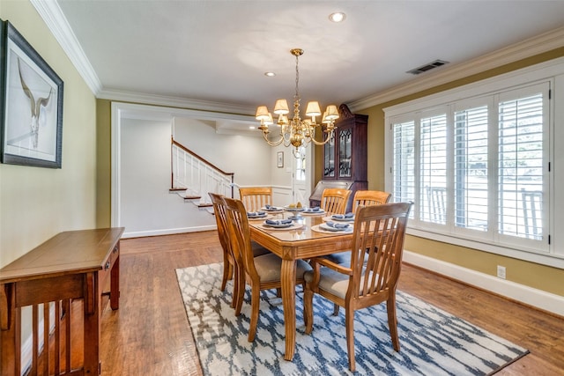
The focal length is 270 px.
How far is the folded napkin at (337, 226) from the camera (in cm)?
212.6
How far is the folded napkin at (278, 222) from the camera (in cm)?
223.2
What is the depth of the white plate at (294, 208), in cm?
308.0
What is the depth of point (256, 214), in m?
2.725
